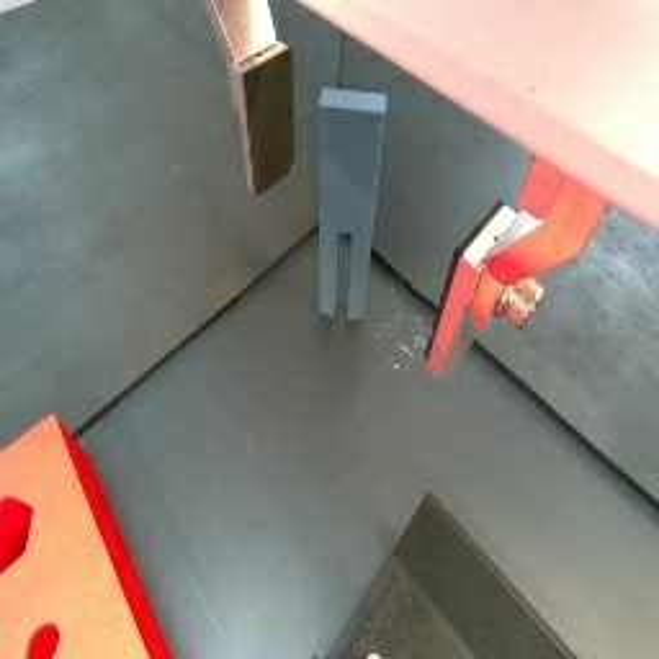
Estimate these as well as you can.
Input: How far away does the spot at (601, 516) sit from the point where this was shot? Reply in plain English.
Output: Measured from the camera, the spot at (601, 516) is 28.0 cm away.
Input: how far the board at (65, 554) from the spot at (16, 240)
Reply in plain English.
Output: Going straight from the board at (65, 554) to the spot at (16, 240) covers 16.6 cm.
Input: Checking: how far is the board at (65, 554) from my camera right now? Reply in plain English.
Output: The depth of the board at (65, 554) is 21.9 cm.
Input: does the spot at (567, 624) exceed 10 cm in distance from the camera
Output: yes
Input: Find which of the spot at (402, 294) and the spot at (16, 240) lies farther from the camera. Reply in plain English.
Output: Seen from the camera, of the spot at (402, 294) and the spot at (16, 240) the further one is the spot at (402, 294).
